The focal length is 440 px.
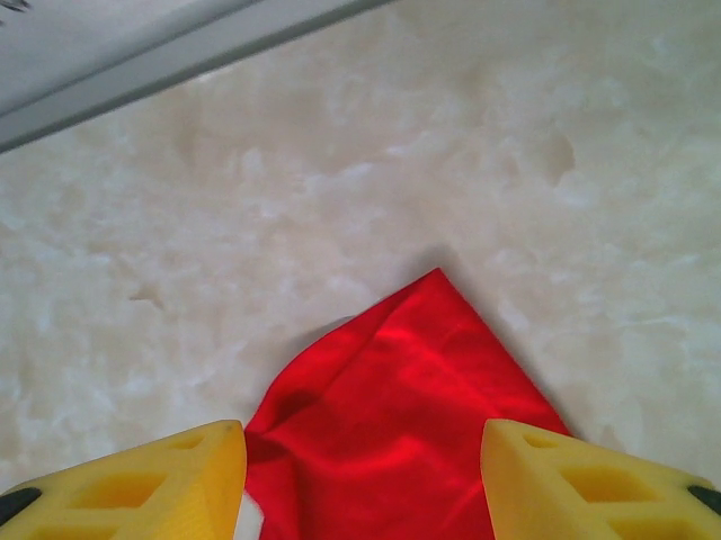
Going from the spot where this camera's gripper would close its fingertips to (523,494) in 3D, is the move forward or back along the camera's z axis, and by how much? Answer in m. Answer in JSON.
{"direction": "back", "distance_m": 0.020}

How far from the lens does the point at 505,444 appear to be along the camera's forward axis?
0.08 m

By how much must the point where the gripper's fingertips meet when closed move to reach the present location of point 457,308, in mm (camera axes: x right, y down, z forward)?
(39, -21, 87)

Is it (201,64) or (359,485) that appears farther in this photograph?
(201,64)

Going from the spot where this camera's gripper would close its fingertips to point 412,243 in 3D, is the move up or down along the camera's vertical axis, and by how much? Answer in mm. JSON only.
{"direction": "up", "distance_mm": 49}

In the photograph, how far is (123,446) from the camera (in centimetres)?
26.9

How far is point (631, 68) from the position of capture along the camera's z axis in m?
0.16

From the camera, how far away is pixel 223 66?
23.2cm

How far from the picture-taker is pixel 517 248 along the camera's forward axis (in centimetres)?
17.7

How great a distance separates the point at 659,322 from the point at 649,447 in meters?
0.05

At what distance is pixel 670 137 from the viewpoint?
0.512ft

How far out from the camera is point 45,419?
298mm

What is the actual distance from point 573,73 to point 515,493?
0.513ft

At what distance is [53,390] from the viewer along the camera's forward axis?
0.963 feet

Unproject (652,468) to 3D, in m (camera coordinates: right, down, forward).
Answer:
(0.046, 0.031, 0.069)

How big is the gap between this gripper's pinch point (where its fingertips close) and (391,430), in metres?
0.11

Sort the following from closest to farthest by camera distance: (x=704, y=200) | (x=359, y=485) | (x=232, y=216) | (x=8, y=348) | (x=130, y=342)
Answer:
(x=704, y=200) → (x=359, y=485) → (x=232, y=216) → (x=130, y=342) → (x=8, y=348)

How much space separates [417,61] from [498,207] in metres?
0.07

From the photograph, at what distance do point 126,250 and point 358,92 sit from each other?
166 millimetres

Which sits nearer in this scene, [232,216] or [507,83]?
[507,83]

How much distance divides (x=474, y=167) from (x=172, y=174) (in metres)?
0.17

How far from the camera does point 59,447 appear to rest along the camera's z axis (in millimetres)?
293

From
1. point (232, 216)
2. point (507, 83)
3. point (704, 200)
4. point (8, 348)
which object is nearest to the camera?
point (704, 200)

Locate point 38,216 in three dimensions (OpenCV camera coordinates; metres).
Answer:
(-0.215, -0.039, 0.293)

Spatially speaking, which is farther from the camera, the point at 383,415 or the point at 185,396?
the point at 185,396

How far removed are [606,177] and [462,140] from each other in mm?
57

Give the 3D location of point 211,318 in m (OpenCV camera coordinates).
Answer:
(-0.081, 0.024, 0.239)
